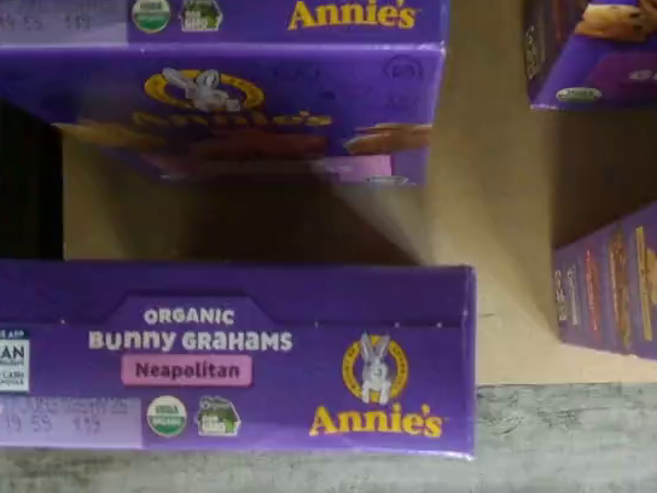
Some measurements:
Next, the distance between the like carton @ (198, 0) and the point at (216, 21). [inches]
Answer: About 0.3 inches.
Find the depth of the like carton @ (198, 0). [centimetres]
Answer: It's about 19.0 centimetres away.
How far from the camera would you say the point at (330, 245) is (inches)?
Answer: It's roughly 15.0 inches from the lens.
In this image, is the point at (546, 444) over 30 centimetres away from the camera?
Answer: yes
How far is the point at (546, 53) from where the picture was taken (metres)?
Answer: It's about 0.330 metres away.
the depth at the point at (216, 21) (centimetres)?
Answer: Estimated at 18.9 centimetres.
